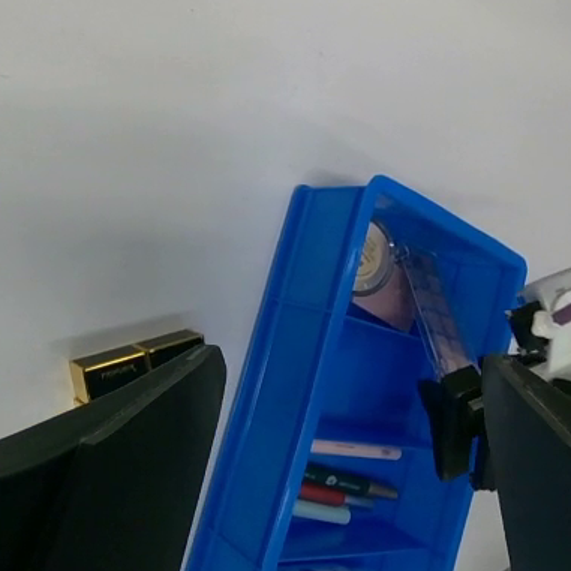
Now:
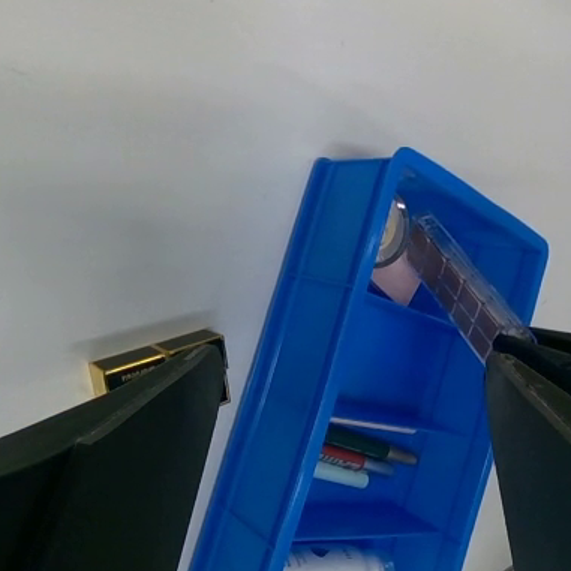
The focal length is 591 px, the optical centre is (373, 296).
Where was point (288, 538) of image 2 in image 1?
[275, 558]
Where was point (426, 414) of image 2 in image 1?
[413, 430]
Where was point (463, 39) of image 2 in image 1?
[441, 60]
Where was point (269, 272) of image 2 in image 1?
[252, 294]
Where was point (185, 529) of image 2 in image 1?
on the gripper
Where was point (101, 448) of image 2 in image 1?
on the gripper
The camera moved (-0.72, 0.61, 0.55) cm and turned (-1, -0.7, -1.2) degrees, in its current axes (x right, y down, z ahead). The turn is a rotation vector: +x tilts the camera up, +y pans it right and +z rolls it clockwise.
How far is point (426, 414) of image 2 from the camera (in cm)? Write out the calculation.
Match in image 1: (413, 430)
Lens distortion: small
Without the rotation = (413, 430) rotated by (1, 0.7, 1.2) degrees = (417, 420)
Shift in x = 417 − 426 = -9 px, too small to triangulate
Depth by eye ≈ 51.1 cm
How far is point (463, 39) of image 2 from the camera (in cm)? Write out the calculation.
Match in image 1: (441, 60)
Lens distortion: small
Without the rotation = (441, 60) rotated by (1, 0.7, 1.2) degrees = (454, 49)
Shift in y = 49 − 39 = 10 px
Pixels from centre = 49 − 296 = -247 px
Depth = (focal length × move down − pixels from centre × move ahead) / shift = (591 × 0.61 − (-247) × 0.55) / 10 = (360.51 − (-135.85)) / 10 = 496.36 / 10 = 49.6 cm
